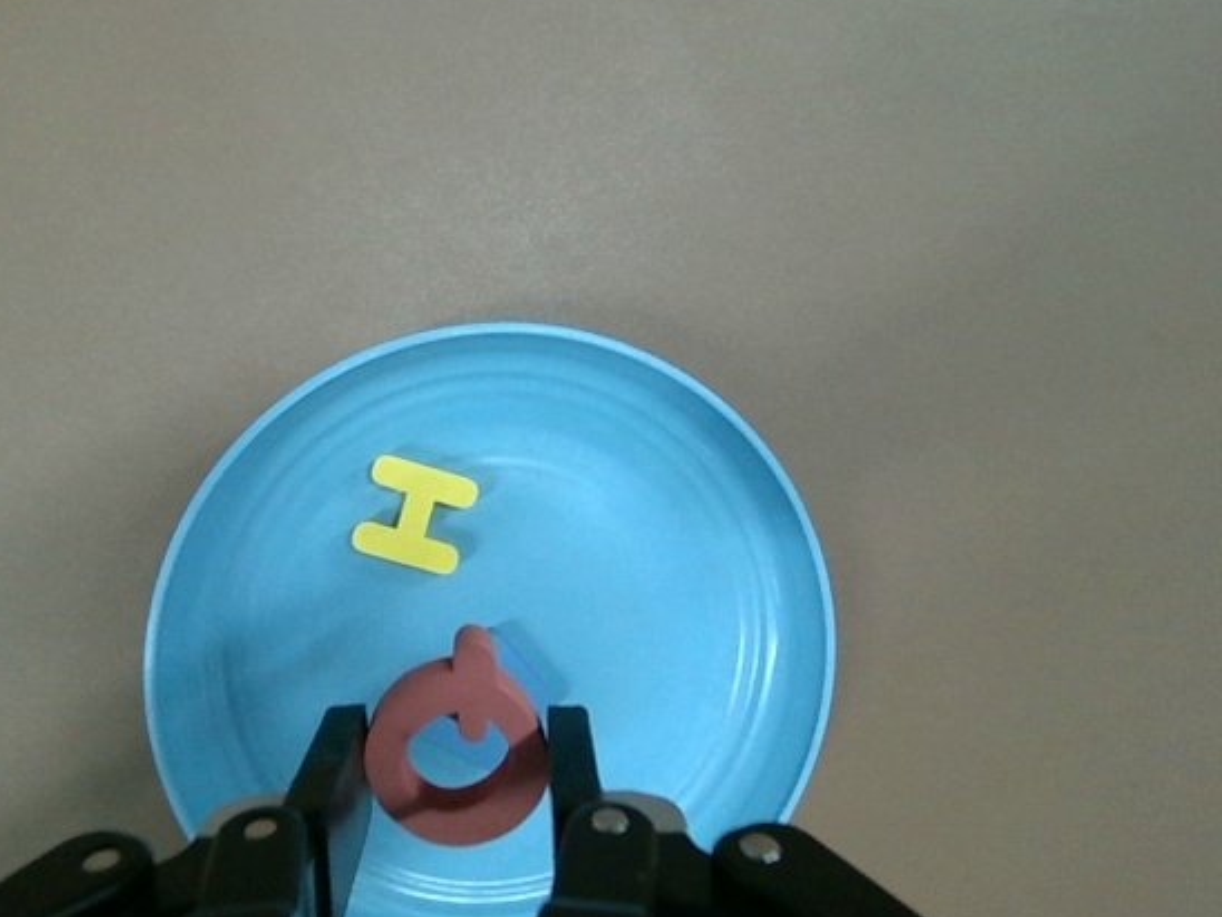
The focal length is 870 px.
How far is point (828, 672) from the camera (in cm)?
25.3
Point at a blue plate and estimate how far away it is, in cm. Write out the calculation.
Position in the image: (645, 570)
Edges: (161, 571), (828, 591)
Span in the image = sqrt((828 - 161)^2 + (591 - 571)^2) = 667 px
Physical span: about 18.9 cm
Distance from the camera = focal length * physical span / span in the image = 870 * 18.9 / 667 = 24.7 cm
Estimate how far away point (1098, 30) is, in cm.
27.8
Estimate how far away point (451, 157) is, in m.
0.258
